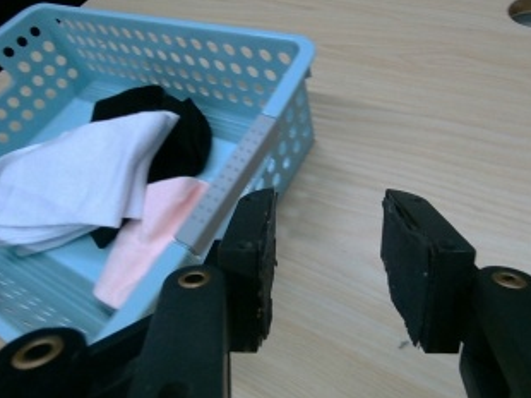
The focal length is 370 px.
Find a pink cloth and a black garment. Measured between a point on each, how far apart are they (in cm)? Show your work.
Pink cloth: at (173, 196), depth: about 24.5 cm
Black garment: at (184, 153), depth: about 28.0 cm
Offset across the image: about 3.2 cm
Depth offset = 28.0 - 24.5 = 3.5 cm
Straight-line distance = sqrt(offset across the image^2 + depth offset^2) = sqrt(3.2^2 + 3.5^2) = 4.7 cm
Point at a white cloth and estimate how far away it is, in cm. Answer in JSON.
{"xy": [67, 184], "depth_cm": 26.8}
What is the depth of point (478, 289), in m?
0.068
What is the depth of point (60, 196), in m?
0.267
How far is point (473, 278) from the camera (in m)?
0.071
